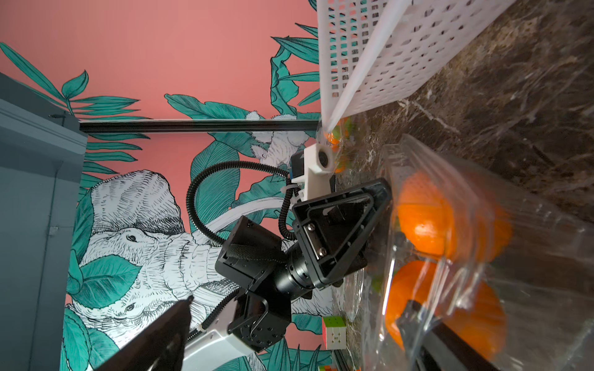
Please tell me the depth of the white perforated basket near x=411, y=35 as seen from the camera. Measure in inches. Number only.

5.3

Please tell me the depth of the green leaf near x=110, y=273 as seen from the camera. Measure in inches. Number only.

29.4

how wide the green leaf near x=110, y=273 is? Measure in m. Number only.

0.178

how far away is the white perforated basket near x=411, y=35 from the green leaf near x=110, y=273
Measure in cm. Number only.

102.9

